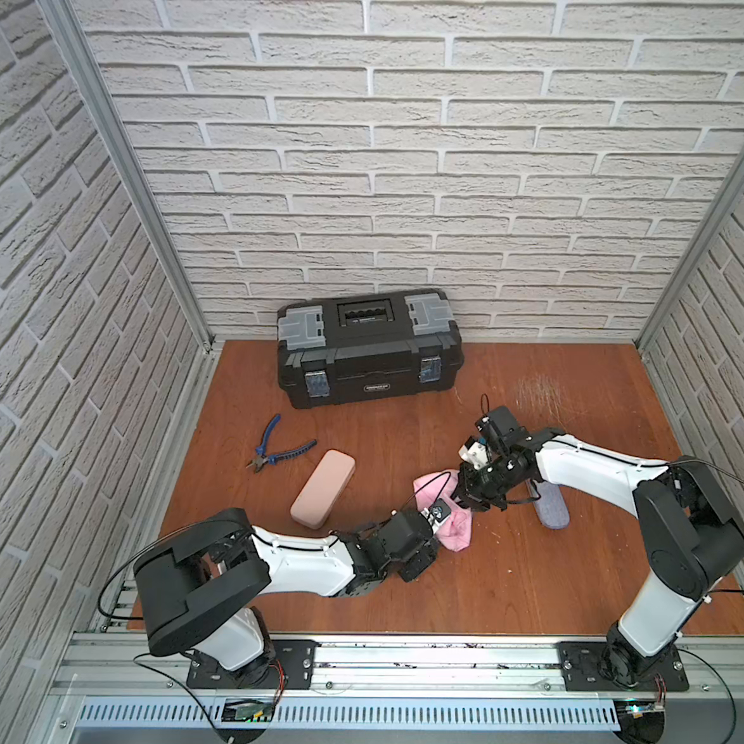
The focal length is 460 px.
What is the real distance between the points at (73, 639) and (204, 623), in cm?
55.0
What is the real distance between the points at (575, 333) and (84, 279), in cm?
113.0
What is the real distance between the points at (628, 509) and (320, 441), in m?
0.67
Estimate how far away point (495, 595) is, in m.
0.83
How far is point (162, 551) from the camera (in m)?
0.47
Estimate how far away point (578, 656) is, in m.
0.76
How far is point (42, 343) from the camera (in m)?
0.69
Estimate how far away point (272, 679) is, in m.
0.74
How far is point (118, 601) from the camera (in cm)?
84.1
